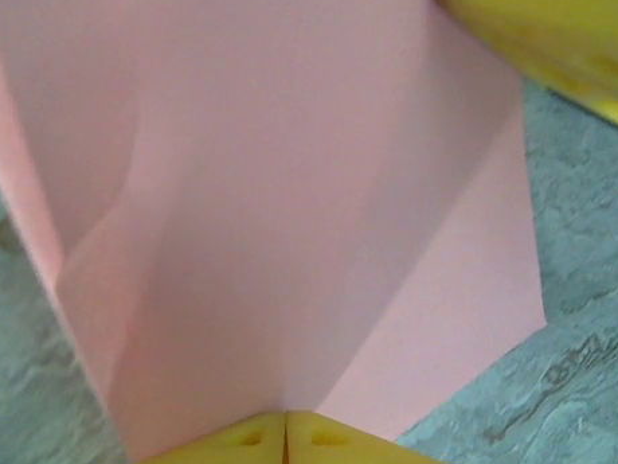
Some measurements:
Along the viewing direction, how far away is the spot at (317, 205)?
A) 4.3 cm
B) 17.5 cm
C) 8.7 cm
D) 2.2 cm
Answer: C
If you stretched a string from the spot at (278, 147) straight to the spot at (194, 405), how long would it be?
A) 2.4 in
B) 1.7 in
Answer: B
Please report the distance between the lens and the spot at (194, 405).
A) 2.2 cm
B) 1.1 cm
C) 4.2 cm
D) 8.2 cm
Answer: D
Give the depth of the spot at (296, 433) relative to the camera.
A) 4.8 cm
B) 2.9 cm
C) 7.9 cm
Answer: C
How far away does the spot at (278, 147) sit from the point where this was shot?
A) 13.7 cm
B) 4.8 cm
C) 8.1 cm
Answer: C
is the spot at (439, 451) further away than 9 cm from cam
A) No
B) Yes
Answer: B
